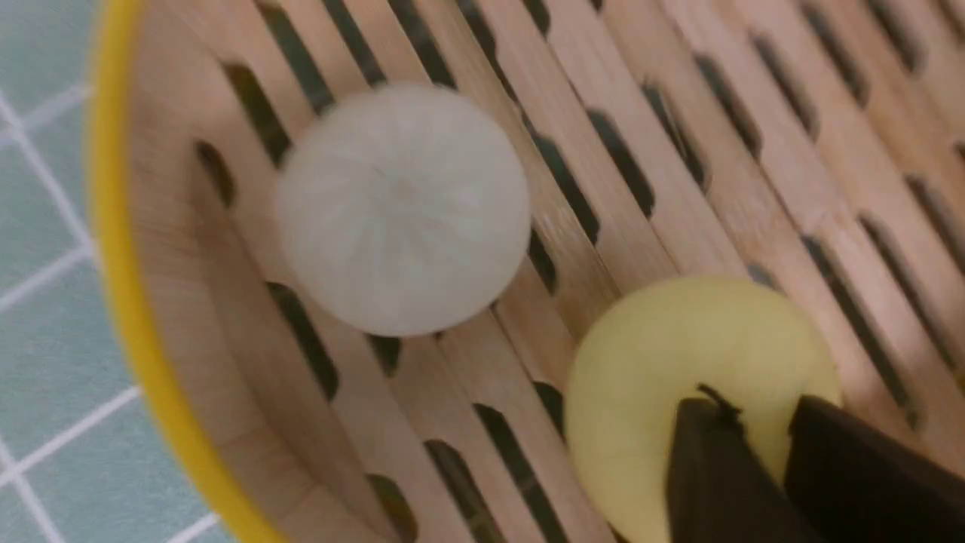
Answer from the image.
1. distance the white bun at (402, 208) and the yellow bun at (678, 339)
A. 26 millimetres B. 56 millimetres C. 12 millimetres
B
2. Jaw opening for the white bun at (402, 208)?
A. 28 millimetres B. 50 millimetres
B
